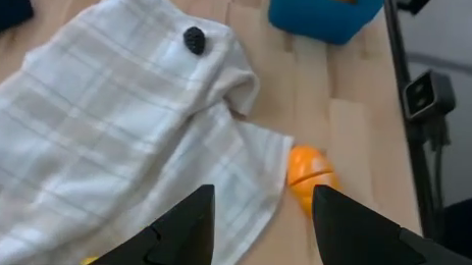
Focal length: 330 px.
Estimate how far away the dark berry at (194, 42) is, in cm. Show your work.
Real span ≈ 2.7 cm
Opposite edges: (194, 27), (194, 53)
Apparent span = 53 - 27 = 26 px
Depth = focal length * real span / apparent span = 330 * 2.7 / 26 = 34.3 cm
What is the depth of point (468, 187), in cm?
143.6
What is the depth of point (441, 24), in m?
1.89
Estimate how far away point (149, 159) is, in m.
0.29
